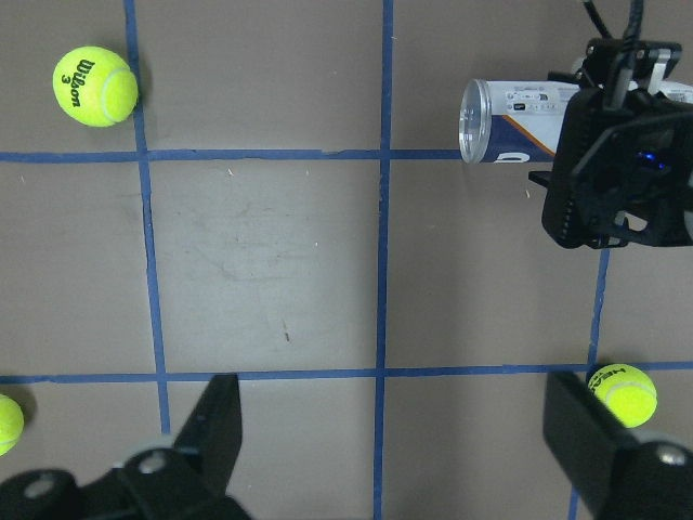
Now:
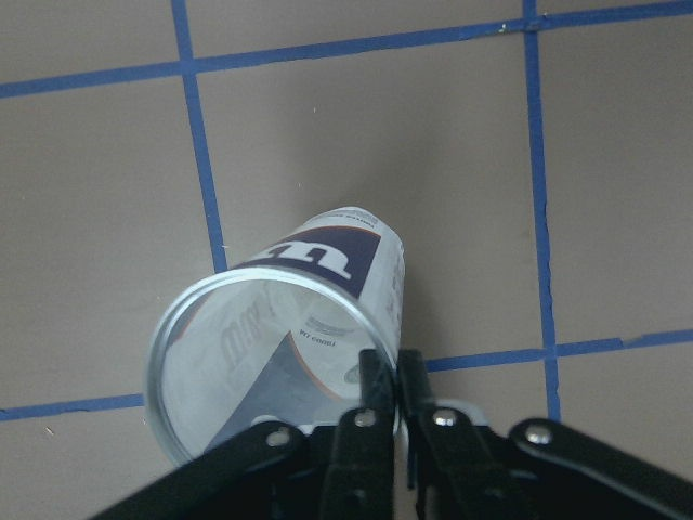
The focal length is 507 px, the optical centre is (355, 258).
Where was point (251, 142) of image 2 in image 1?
out of view
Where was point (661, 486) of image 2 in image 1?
on the gripper
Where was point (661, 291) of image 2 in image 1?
out of view
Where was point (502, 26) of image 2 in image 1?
out of view
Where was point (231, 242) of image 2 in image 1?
[398, 34]
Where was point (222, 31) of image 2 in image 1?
out of view
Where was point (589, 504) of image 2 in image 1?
on the gripper
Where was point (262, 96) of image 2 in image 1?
out of view
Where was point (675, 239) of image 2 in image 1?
out of view
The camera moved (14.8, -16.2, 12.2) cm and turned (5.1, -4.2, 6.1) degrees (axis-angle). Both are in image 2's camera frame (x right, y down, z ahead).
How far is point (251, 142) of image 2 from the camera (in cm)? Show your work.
Match in image 1: out of view, so can't triangulate
Estimated depth: about 36.4 cm
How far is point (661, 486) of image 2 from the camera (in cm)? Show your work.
Match in image 1: it moves with the camera, so can't triangulate
Estimated depth: about 8.9 cm
